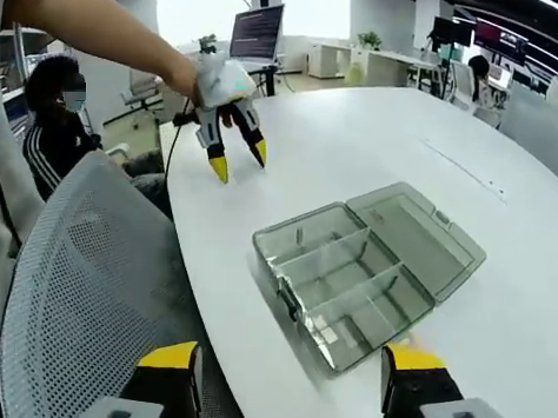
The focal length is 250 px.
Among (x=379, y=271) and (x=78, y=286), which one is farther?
(x=379, y=271)

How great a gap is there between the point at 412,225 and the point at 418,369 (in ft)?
0.866

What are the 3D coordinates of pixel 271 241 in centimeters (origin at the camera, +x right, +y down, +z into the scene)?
(-0.8, 3.6, 27.3)

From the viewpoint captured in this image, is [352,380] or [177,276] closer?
[352,380]

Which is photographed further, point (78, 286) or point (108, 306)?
point (108, 306)

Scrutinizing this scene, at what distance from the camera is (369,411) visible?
5.99 inches

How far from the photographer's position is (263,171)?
0.440 metres

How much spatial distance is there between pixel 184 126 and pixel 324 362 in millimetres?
690

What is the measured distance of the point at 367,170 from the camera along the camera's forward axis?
43.2cm

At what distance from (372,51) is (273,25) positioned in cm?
359.4

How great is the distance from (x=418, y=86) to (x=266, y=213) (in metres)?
4.339

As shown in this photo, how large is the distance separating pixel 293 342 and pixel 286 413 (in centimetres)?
7.2

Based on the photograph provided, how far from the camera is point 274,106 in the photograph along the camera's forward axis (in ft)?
2.406

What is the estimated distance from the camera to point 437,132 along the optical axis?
0.601 meters

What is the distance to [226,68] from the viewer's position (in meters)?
0.288

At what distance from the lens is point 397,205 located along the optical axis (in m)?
0.317

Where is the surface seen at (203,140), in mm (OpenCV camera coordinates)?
(-115, -106, 359)

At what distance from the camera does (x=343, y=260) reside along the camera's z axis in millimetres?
269

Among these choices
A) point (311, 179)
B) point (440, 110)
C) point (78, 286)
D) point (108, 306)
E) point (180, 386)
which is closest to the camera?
point (180, 386)

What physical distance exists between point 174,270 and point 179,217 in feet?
0.291

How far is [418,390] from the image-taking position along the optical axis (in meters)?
0.056

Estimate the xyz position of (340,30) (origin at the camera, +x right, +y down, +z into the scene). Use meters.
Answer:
(1.237, -3.768, 4.070)

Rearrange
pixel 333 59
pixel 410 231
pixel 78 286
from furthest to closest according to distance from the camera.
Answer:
pixel 333 59 > pixel 410 231 > pixel 78 286
